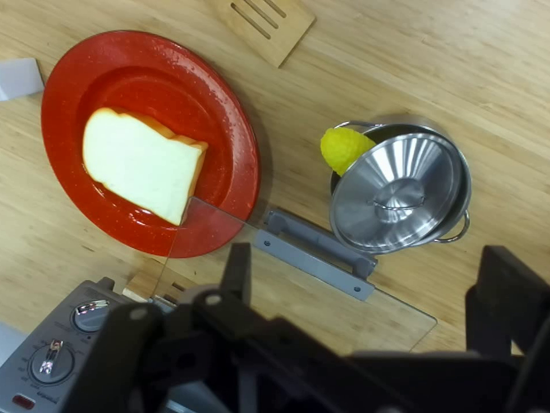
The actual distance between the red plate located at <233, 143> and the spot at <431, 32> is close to 21cm.
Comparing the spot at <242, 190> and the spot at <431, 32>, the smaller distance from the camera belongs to the spot at <431, 32>.
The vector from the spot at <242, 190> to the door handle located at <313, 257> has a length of 11cm.
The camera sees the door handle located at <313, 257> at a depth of 42cm.
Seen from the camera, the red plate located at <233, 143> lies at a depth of 44cm.
